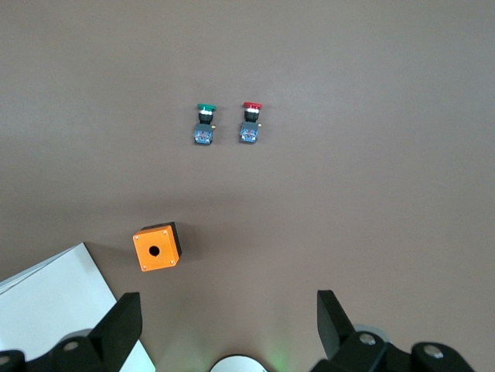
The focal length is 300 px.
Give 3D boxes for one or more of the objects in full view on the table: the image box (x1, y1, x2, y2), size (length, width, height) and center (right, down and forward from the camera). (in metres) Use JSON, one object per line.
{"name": "orange box", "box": [133, 222, 182, 271], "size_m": [0.086, 0.082, 0.065], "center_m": [-0.184, 0.120, 0.634]}
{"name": "small toy figure", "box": [194, 103, 216, 145], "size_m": [0.079, 0.038, 0.029], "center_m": [-0.084, -0.124, 0.611]}
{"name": "small toy figure", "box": [240, 102, 262, 143], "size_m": [0.079, 0.037, 0.027], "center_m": [0.007, -0.128, 0.611]}

